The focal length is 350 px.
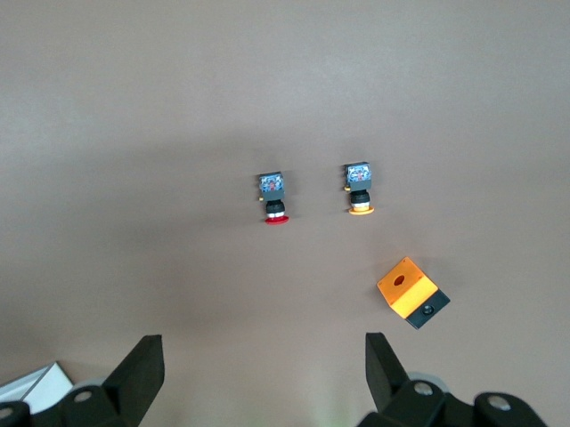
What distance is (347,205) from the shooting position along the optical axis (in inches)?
21.78

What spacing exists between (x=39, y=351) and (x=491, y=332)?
81.6cm

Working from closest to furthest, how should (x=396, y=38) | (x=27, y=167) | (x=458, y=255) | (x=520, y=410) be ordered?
1. (x=520, y=410)
2. (x=396, y=38)
3. (x=27, y=167)
4. (x=458, y=255)

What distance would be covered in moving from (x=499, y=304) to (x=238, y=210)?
0.494m

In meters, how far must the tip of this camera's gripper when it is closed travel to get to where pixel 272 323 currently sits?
0.465

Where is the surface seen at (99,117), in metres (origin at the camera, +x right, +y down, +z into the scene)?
(-0.275, -0.142, 0.501)

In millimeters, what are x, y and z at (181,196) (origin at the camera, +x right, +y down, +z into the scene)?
(-165, -29, 538)

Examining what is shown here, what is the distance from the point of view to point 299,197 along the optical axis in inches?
21.52

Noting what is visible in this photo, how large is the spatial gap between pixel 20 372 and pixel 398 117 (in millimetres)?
782

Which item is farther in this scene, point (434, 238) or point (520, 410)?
point (434, 238)

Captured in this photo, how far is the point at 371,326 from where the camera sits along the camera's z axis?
0.618 metres

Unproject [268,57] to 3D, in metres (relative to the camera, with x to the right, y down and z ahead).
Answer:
(-0.026, -0.223, 0.486)

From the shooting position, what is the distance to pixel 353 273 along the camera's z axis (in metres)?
0.587

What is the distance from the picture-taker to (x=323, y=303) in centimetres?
60.2

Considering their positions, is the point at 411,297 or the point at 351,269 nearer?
the point at 411,297

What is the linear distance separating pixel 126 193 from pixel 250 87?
25.2 centimetres

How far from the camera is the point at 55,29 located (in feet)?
1.531

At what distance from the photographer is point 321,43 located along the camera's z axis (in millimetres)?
483

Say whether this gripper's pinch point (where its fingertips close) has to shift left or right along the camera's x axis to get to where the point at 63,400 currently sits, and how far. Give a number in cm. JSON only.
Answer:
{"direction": "left", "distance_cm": 5.6}

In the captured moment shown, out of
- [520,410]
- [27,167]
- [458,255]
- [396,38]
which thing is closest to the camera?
[520,410]

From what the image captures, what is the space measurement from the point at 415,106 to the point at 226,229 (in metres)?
0.346

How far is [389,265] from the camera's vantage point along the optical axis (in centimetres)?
58.6

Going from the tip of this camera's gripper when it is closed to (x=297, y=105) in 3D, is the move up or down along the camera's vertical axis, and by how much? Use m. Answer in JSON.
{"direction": "up", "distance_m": 0.221}

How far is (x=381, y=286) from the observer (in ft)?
1.902

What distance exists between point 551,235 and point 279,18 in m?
0.564

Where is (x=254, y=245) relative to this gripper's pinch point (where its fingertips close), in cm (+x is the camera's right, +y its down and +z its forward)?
(-4.3, -1.0, 40.3)
